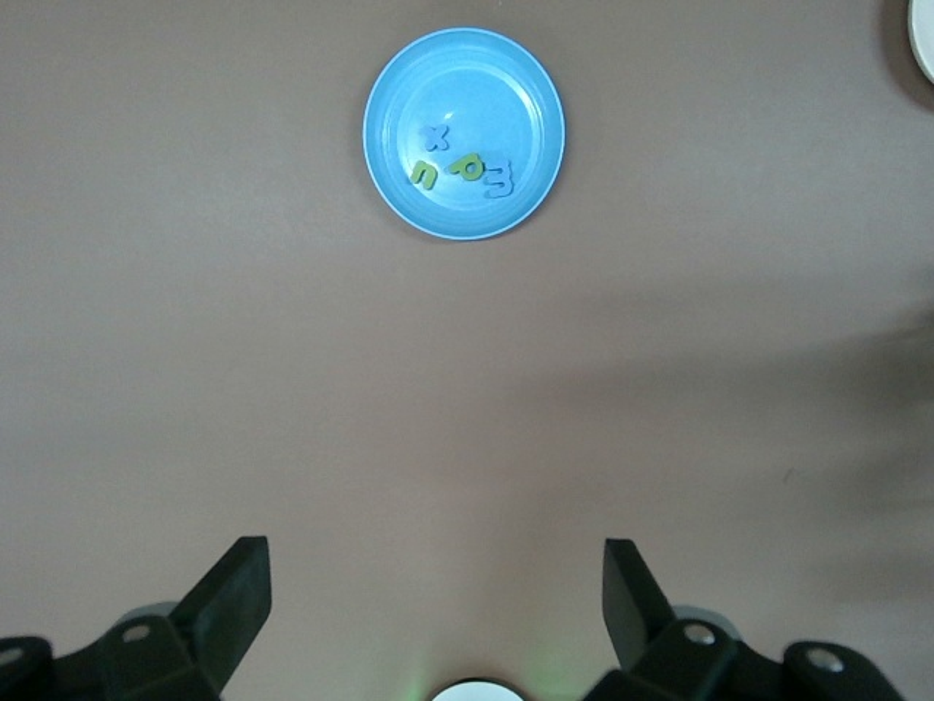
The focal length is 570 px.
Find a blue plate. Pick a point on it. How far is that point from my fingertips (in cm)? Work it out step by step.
Where the fingertips would meet: pixel (436, 570), depth ≈ 16.4 cm
Blue plate: pixel (464, 117), depth ≈ 57.1 cm
Ahead = object depth - fingertip depth = 57.1 - 16.4 = 40.7 cm
Right of the fingertips ≈ 0.3 cm
Down from the fingertips ≈ -30.4 cm
Distance = √(ahead² + right² + down²) = √(40.7² + 0.3² + (-30.4)²) = 50.8 cm
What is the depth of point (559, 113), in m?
0.551
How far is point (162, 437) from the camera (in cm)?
64.5
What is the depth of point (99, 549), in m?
0.674
